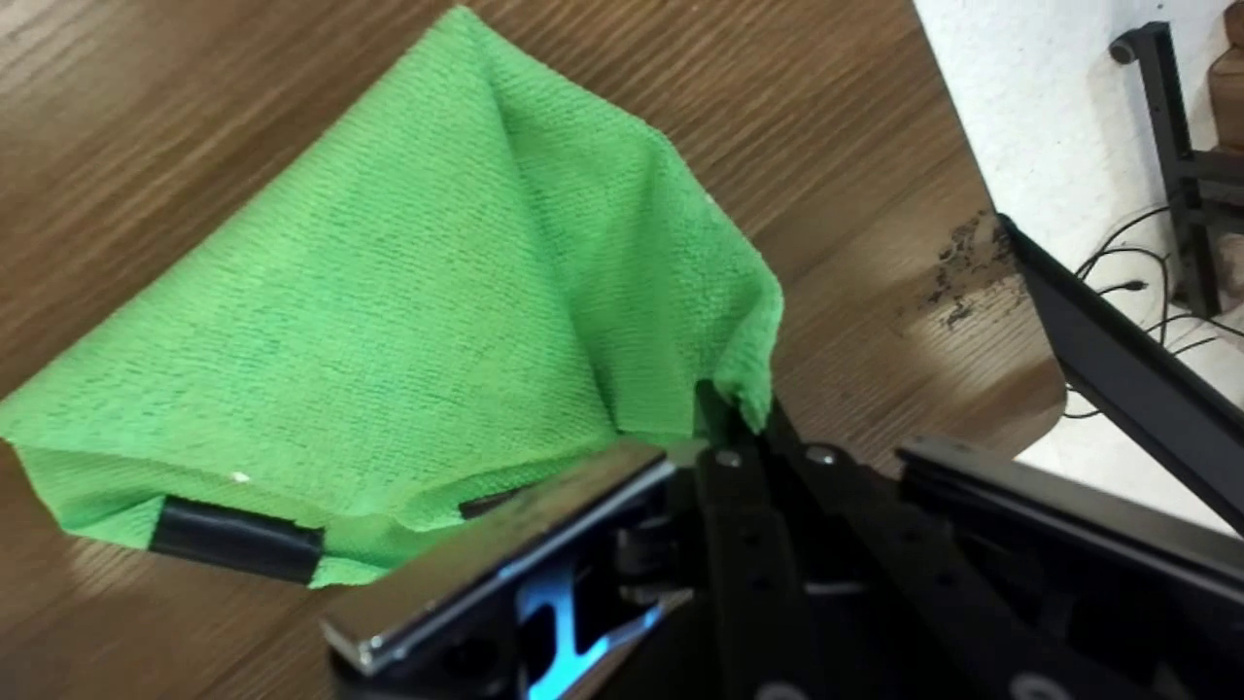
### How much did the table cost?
Can't tell from the photo.

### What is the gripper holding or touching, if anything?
The gripper is holding a corner of a green cloth.

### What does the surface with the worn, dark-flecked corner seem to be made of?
It seems to be made of wood or a wood-look laminate.

